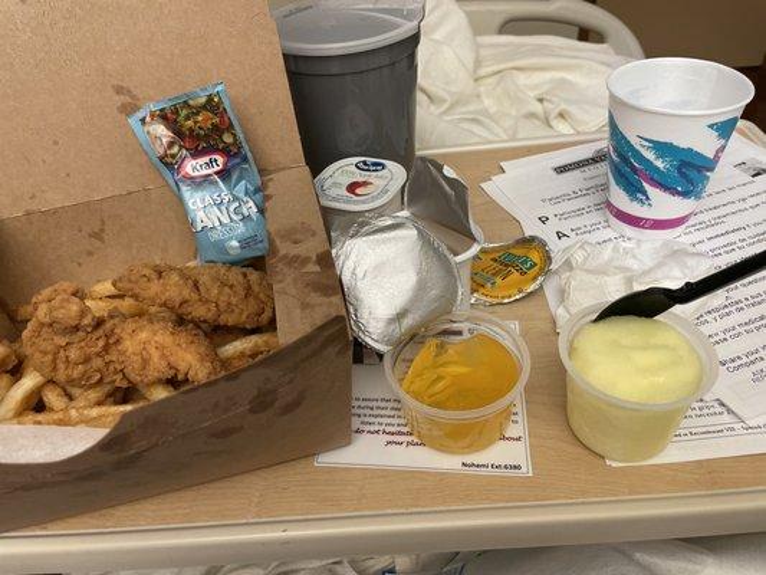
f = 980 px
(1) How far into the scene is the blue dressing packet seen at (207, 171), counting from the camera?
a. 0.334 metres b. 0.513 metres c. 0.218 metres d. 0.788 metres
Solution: b
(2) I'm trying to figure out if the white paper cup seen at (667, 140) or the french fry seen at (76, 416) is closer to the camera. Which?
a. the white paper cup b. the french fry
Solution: b
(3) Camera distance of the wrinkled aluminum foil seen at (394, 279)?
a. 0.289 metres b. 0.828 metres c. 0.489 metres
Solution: c
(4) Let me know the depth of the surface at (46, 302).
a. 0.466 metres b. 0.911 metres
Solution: a
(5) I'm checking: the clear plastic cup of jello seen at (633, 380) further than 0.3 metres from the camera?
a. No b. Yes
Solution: b
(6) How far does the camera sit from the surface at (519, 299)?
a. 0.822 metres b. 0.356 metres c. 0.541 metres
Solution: c
